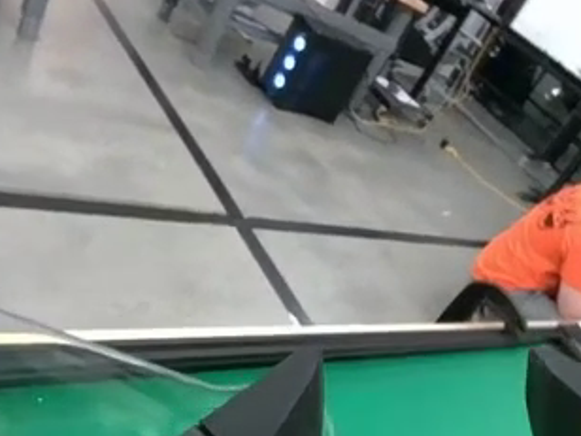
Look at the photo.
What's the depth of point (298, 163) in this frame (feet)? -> approximately 9.9 ft
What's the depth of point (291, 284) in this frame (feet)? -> approximately 7.1 ft
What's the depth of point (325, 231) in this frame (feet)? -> approximately 8.5 ft
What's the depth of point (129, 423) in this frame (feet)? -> approximately 1.3 ft
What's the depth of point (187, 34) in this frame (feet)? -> approximately 12.2 ft
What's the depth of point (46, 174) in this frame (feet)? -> approximately 6.6 ft
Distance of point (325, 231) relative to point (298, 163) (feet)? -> approximately 1.8 ft
